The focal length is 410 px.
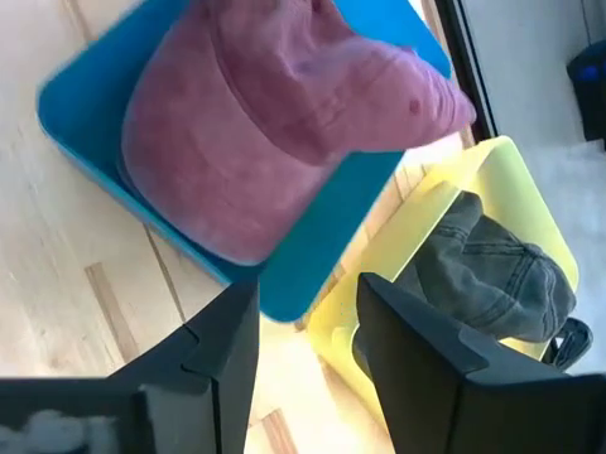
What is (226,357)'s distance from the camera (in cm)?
6.3

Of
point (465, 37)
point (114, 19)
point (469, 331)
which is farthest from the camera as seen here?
point (465, 37)

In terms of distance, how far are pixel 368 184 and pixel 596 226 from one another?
2.565m

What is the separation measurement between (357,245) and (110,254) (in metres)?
0.204

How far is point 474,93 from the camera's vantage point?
1.452 ft

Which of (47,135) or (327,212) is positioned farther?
(327,212)

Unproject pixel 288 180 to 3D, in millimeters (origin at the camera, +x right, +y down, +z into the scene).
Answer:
(-8, -26, 231)

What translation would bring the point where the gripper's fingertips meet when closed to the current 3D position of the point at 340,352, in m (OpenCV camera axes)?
(0.022, 0.070, 0.183)

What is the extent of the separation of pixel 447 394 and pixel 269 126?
0.173 m

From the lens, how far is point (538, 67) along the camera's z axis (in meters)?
2.099

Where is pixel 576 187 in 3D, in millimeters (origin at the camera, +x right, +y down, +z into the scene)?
(1447, -211, 2242)

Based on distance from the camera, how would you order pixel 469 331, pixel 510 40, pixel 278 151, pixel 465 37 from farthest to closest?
pixel 510 40
pixel 465 37
pixel 278 151
pixel 469 331

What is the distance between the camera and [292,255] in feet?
0.948

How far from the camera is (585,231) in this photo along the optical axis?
89.33 inches

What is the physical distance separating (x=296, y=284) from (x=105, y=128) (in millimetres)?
157

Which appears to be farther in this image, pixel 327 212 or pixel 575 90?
pixel 575 90

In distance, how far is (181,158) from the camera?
0.218m

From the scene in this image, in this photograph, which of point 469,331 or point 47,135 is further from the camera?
point 47,135

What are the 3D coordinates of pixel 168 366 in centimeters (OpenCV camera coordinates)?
(-2.0, 2.0, 5.9)

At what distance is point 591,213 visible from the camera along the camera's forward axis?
2.314 meters

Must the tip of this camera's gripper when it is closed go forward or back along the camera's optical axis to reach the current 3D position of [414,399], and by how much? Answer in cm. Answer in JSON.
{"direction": "back", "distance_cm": 3.5}

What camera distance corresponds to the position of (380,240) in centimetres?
36.1

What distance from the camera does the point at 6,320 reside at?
0.224 m

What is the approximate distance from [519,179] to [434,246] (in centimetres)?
11.4

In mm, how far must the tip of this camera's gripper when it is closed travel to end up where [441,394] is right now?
48

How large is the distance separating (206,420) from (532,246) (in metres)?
0.405

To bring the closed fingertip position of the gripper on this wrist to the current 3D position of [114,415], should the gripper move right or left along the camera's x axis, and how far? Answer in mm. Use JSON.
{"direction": "left", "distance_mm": 21}
